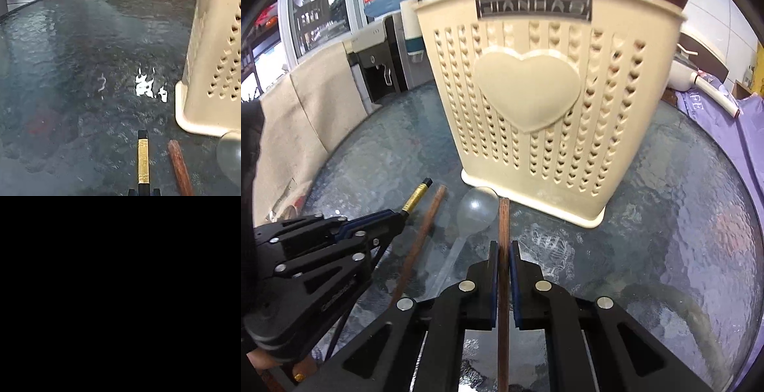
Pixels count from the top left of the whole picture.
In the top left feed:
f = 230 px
Operator: Where along the depth axis is the spot at pixel (24, 69), counting from the camera?
Options: 5 cm | 9 cm | 24 cm | 14 cm
Robot: 24 cm
Operator: I'm trying to tell which is farther from the camera, the spot at pixel (96, 175) or the worktop near (25, 93).
Options: the worktop near (25, 93) | the spot at pixel (96, 175)
Robot: the worktop near (25, 93)
Operator: Say the depth of the spot at pixel (40, 104).
Options: 20 cm | 38 cm
Robot: 20 cm
Operator: I'm wondering how far the spot at pixel (40, 104) is from the spot at pixel (96, 175).
Options: 18 cm | 9 cm | 78 cm | 38 cm
Robot: 9 cm
Operator: In this picture, how far from the camera is the spot at pixel (60, 58)?
Options: 6 cm | 25 cm | 16 cm | 10 cm
Robot: 25 cm
Operator: Say the depth of the spot at pixel (230, 144).
Options: 31 cm | 16 cm
Robot: 16 cm
Operator: What's the distance to the spot at pixel (21, 92) from the camera position?
Options: 21 cm | 11 cm | 6 cm | 39 cm
Robot: 21 cm
Operator: What's the camera's distance to the spot at pixel (178, 78)?
Options: 23 cm | 37 cm
Robot: 23 cm
